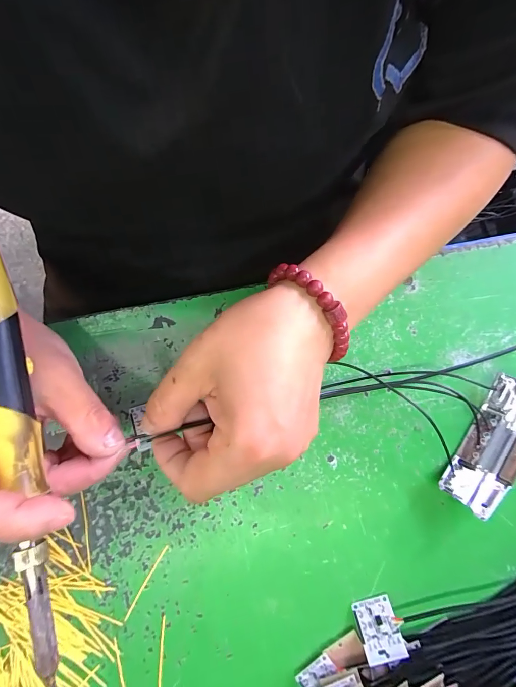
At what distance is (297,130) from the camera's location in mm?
168

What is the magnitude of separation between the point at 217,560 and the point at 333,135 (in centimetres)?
26.9

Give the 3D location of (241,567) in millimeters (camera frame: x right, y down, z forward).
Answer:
(-12, 154, 239)

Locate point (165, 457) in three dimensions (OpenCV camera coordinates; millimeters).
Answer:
(-47, 58, 178)

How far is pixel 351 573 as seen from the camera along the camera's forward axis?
23.9 cm

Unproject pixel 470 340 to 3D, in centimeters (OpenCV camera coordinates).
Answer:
(16.5, -0.3, 27.2)

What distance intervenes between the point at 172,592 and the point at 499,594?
21.9 cm

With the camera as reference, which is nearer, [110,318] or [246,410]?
[246,410]

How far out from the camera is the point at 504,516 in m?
0.247

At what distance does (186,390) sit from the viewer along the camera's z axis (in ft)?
0.568

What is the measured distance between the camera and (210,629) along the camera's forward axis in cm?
23.3

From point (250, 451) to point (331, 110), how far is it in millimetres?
158

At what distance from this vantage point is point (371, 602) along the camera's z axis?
23.3cm

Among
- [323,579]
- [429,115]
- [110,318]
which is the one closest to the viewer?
[429,115]

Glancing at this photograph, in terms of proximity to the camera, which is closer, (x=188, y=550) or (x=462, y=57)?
(x=462, y=57)

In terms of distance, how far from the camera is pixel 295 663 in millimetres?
228

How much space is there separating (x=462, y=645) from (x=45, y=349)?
30.5 cm

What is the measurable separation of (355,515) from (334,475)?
3.0 cm

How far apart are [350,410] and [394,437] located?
0.121ft

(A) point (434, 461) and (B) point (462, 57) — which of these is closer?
(B) point (462, 57)

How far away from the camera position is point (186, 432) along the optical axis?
0.192 metres

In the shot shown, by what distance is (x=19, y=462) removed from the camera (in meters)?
0.148

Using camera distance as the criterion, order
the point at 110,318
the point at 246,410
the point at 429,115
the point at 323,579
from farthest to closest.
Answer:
the point at 110,318 → the point at 323,579 → the point at 429,115 → the point at 246,410
